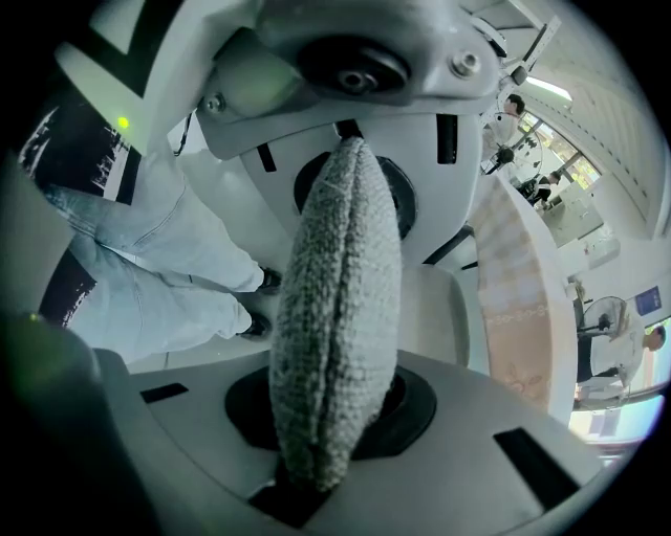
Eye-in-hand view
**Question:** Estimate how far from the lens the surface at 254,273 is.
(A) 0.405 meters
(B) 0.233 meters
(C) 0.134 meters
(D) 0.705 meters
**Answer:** (D)

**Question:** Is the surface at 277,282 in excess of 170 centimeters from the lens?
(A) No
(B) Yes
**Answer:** (A)

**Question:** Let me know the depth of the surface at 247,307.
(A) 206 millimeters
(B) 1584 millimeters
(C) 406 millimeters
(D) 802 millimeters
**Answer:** (D)

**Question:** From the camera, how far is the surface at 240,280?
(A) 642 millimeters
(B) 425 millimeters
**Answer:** (A)

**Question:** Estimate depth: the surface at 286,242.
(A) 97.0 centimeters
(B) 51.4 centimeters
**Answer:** (A)

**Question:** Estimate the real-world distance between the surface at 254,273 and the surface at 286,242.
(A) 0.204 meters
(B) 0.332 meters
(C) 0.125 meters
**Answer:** (B)

